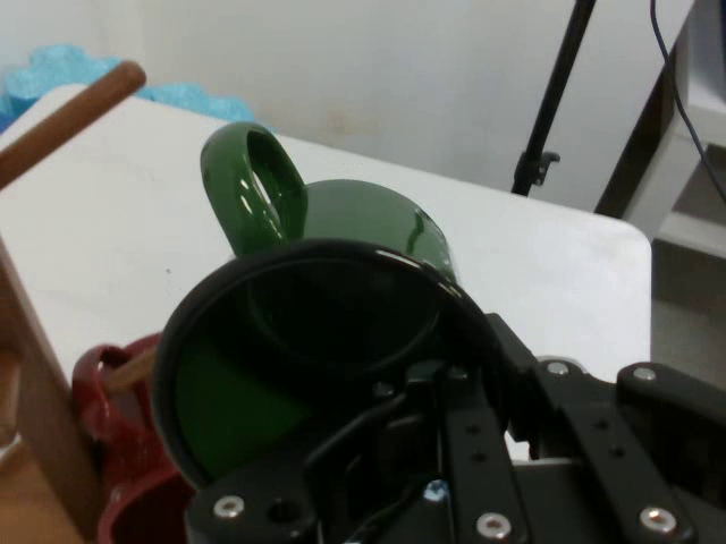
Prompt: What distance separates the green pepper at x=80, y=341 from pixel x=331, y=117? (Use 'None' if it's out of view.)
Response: None

Prompt: In this picture, how far from the camera is pixel x=709, y=228?
Response: 114.0 centimetres

